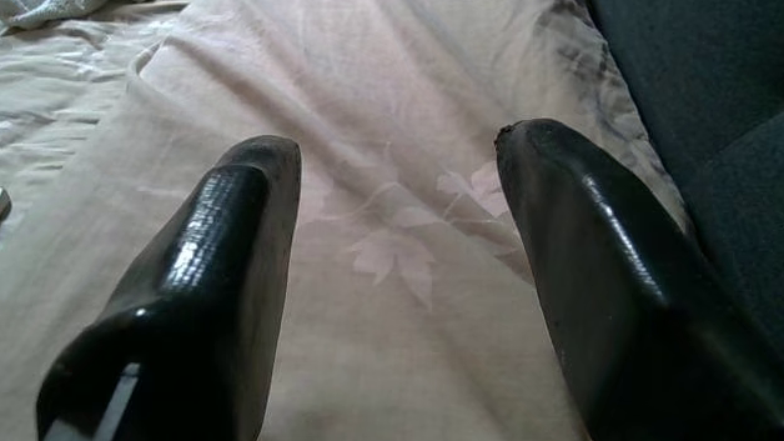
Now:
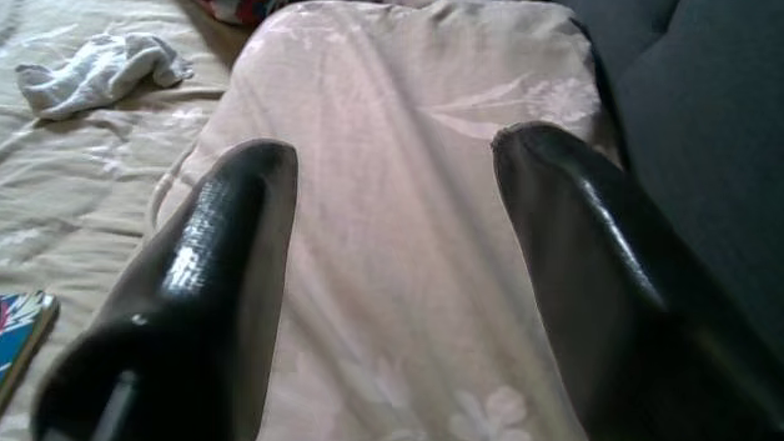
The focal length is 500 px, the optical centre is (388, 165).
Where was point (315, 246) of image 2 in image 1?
[300, 78]
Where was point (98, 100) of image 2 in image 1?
[69, 10]
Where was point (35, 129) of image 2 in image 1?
[4, 37]
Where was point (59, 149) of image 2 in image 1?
[30, 54]
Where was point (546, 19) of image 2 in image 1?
out of view
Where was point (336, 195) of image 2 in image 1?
[320, 43]
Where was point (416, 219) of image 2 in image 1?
[399, 56]
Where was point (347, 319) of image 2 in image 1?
[335, 126]
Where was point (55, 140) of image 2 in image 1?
[25, 47]
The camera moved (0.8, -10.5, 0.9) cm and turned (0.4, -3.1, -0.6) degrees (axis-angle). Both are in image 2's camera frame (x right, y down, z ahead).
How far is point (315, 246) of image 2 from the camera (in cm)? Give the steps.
Same point in image 1: (300, 78)
Lens distortion: small
Corrected for the turn = (300, 78) rotated by (-0.4, 3.1, 0.6) degrees = (329, 82)
Shift in y = 82 - 246 = -164 px
Pixels from centre = 82 - 165 = -83 px
Depth = (focal length * move down - pixels from centre * move ahead) / shift = (500 * (-10.5) - (-83) * 0.9) / (-164) = (-5250 - (-74.7)) / (-164) = -5175.3 / (-164) = 31.6 cm
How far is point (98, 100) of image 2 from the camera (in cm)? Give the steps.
Same point in image 1: (69, 10)
Lens distortion: small
Corrected for the turn = (69, 10) rotated by (-0.4, 3.1, 0.6) degrees = (108, 16)
Shift in y = 16 - 100 = -84 px
Pixels from centre = 16 - 165 = -149 px
Depth = (focal length * move down - pixels from centre * move ahead) / shift = (500 * (-10.5) - (-149) * 0.9) / (-84) = (-5250 - (-134.1)) / (-84) = -5115.9 / (-84) = 60.9 cm
